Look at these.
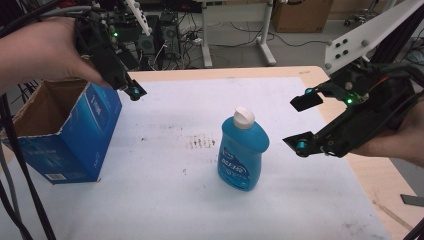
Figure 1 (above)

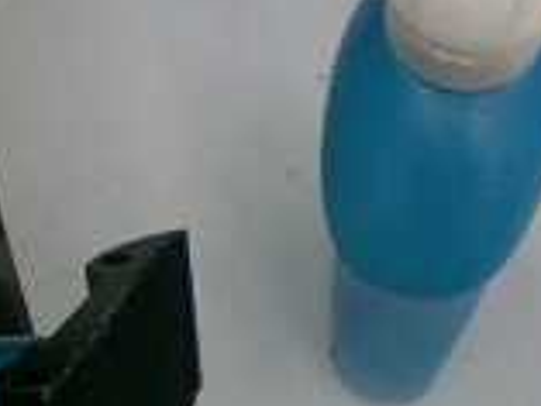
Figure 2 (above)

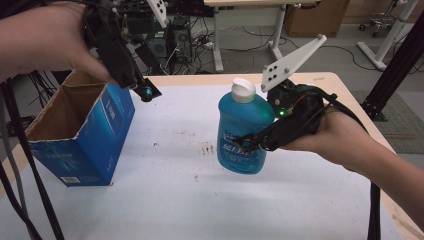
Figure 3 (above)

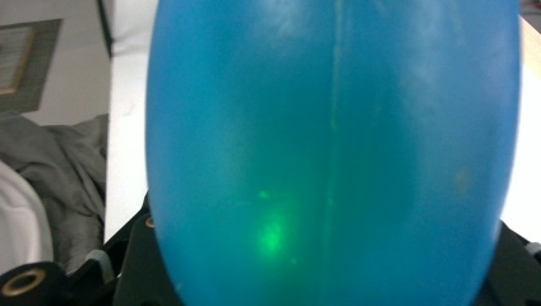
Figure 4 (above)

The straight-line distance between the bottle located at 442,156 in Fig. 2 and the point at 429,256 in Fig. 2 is 2 centimeters.
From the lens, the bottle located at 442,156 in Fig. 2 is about 14 centimeters away.
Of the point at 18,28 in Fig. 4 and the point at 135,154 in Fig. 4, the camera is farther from the point at 18,28 in Fig. 4.
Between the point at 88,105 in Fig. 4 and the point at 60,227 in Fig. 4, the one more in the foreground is the point at 60,227 in Fig. 4.
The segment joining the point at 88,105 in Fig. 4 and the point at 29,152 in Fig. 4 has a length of 99 centimeters.
